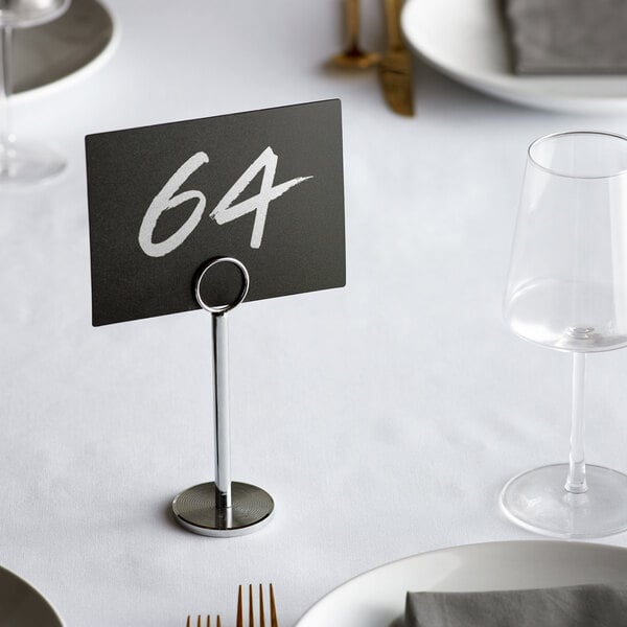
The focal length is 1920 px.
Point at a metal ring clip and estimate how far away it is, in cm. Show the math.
Pixel: (238, 297)
Endpoints: (205, 310), (238, 259)
Apparent size = sqrt((238 - 205)**2 + (310 - 259)**2) = 61 px
Real size ~ 3.2 cm
Depth = focal length * real size / apparent size = 1920 * 3.2 / 61 = 100.7 cm
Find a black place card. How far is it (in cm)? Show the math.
Pixel: (215, 207)
Endpoints: (90, 240), (341, 173)
Apparent size = sqrt((341 - 90)**2 + (240 - 173)**2) = 260 px
Real size ~ 13.5 cm
Depth = focal length * real size / apparent size = 1920 * 13.5 / 260 = 99.7 cm
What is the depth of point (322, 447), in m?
1.115
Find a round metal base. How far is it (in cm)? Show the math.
Pixel: (223, 518)
Endpoints: (172, 510), (273, 509)
Apparent size = sqrt((273 - 172)**2 + (510 - 509)**2) = 101 px
Real size ~ 5.5 cm
Depth = focal length * real size / apparent size = 1920 * 5.5 / 101 = 104.6 cm
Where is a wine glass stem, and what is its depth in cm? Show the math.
Pixel: (577, 430)
Endpoints: (576, 493), (579, 352)
Apparent size = sqrt((579 - 576)**2 + (493 - 352)**2) = 141 px
Real size ~ 7.7 cm
Depth = focal length * real size / apparent size = 1920 * 7.7 / 141 = 104.9 cm
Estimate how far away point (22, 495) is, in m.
1.074
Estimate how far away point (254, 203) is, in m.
1.004
